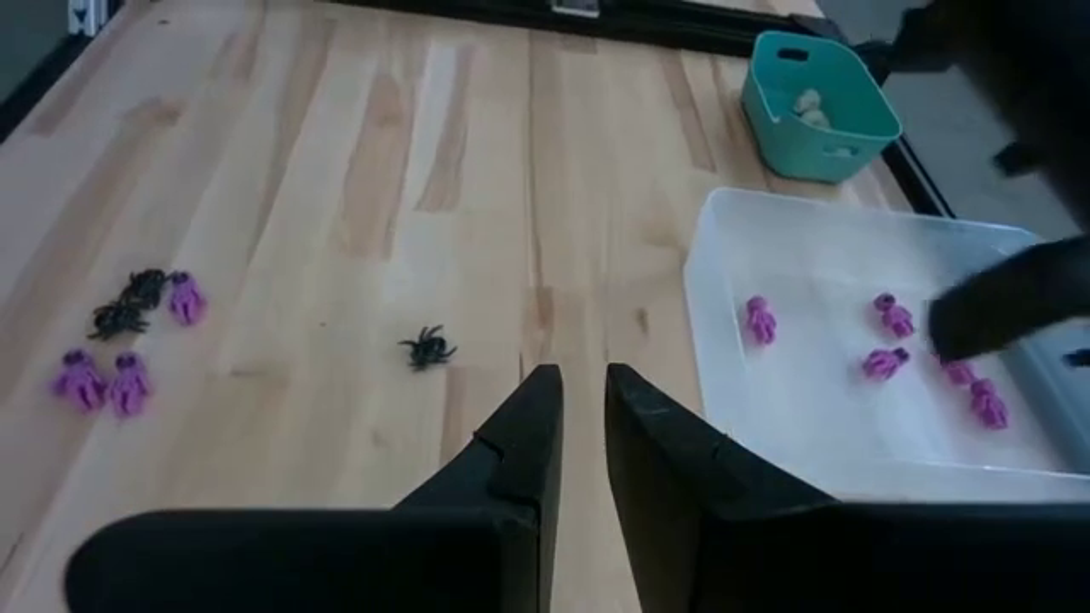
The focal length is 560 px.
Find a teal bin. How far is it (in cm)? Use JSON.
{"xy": [801, 62], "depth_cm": 54.9}
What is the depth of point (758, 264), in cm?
42.3
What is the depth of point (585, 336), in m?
0.361
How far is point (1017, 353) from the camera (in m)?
0.394
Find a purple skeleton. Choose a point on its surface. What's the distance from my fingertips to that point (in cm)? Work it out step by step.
Where the fingertips would meet: at (592, 399), depth ≈ 10.9 cm
Purple skeleton: at (80, 383), depth ≈ 28.3 cm
Forward = object depth − fingertip depth = 28.3 − 10.9 = 17.4 cm
Right of the fingertips ≈ -24.6 cm
Down from the fingertips ≈ 2.3 cm
Straight-line distance = √(forward² + right² + down²) = √(17.4² + (-24.6)² + 2.3²) = 30.2 cm
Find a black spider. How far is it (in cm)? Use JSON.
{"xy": [430, 351], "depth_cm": 33.6}
